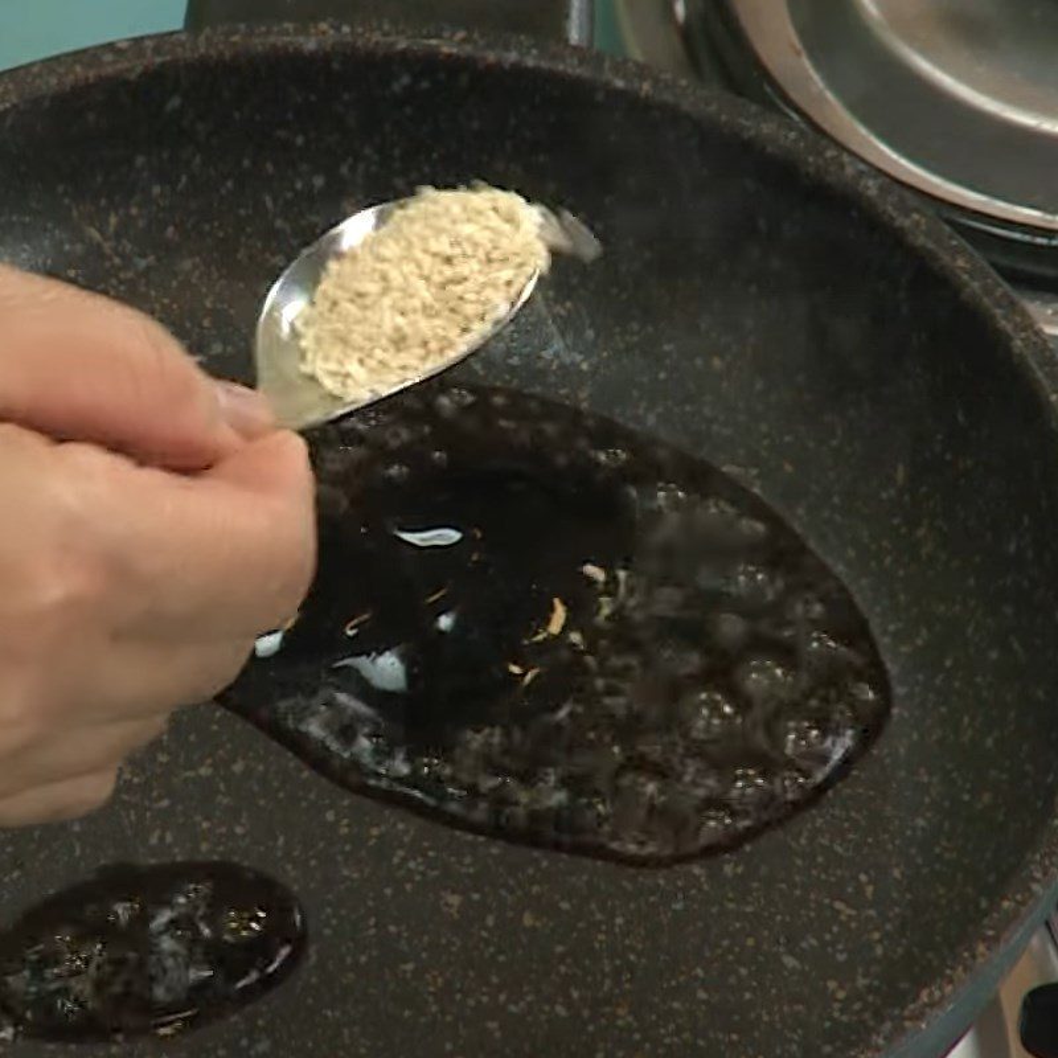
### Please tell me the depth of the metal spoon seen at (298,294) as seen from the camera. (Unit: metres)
0.459 m

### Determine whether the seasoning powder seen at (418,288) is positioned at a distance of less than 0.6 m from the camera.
yes

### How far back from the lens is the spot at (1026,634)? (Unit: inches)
16.8 in

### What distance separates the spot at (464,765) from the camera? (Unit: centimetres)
42.2 cm

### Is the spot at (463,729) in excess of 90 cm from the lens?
no

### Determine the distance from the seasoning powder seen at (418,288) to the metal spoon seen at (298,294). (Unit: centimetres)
2.6 cm

